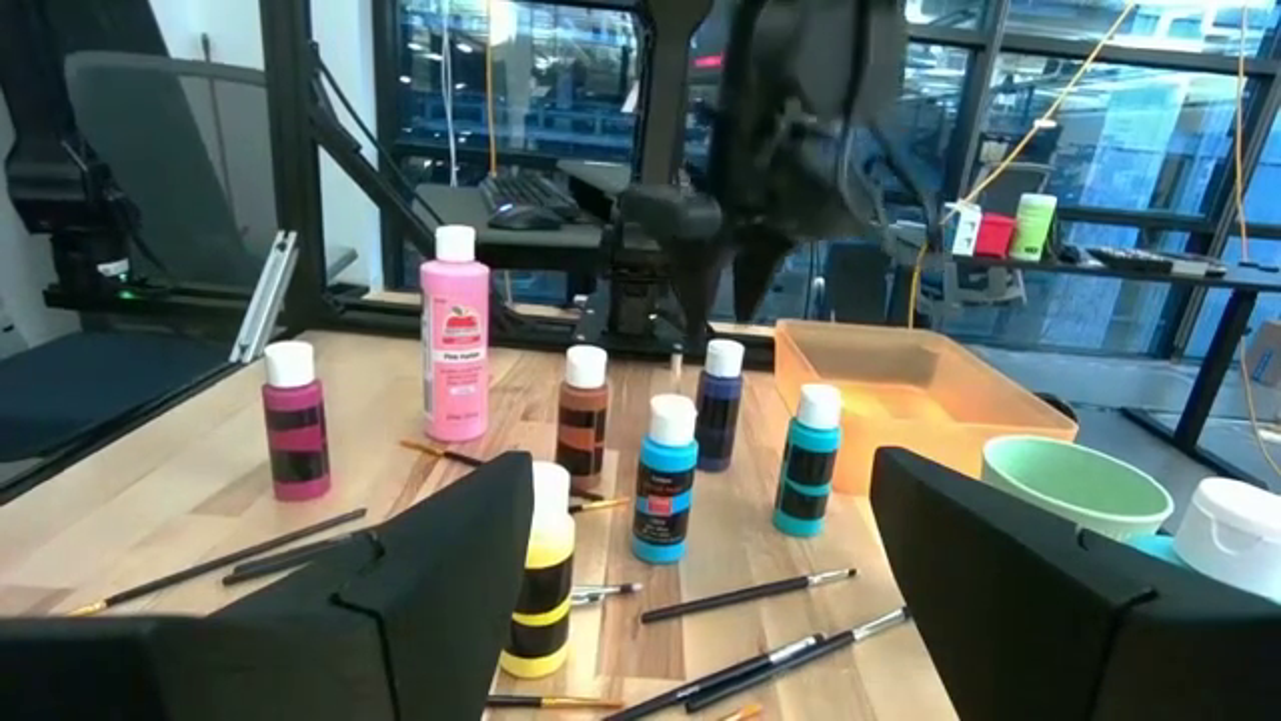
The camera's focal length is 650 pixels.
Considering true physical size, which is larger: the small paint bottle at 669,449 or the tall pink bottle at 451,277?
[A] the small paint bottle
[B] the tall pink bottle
[B]
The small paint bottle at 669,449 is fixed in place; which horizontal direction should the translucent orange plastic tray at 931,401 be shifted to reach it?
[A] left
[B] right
[A]
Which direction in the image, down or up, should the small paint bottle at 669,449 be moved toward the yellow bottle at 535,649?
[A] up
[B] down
[B]
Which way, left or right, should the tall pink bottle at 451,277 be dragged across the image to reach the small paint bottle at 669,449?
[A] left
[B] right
[B]
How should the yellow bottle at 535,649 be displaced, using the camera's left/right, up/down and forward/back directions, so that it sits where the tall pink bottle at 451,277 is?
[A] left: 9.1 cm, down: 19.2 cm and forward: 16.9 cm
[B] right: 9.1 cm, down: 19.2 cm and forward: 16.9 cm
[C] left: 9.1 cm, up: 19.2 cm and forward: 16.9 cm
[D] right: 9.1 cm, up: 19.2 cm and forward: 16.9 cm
[C]
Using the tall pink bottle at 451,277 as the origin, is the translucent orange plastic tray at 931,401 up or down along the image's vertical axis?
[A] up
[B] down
[B]
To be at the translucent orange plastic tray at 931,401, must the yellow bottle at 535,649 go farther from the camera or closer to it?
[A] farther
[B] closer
[A]
